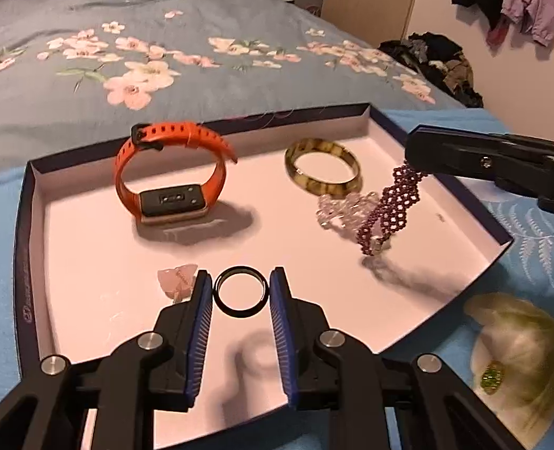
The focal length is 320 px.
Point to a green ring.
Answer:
(491, 375)

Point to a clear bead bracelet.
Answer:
(341,212)

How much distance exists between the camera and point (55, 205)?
0.598ft

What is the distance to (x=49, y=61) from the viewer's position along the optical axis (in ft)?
1.28

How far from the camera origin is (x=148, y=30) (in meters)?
0.67

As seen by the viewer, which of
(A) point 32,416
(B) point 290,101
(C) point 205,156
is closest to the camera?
(A) point 32,416

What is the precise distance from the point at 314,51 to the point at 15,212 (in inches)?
30.50

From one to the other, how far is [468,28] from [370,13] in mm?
785

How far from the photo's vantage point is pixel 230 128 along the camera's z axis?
0.766 feet

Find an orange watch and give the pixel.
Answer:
(169, 177)

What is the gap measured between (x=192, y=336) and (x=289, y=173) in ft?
0.57

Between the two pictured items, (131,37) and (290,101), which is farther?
(131,37)

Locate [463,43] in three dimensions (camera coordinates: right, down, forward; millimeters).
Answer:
(1040, -927, 1321)

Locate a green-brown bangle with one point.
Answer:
[322, 173]

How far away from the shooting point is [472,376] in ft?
0.51

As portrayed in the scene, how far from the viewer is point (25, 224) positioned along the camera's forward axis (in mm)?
142

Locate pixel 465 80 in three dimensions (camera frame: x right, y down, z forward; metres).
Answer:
(0.995, -0.702, 1.335)

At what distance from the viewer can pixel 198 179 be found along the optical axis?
8.71 inches

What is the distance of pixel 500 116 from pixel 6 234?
1.83 m

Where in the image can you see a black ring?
[239,315]

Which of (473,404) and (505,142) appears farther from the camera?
(505,142)

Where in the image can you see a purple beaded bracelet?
(392, 206)

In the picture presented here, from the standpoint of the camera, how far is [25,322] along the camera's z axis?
0.11 m
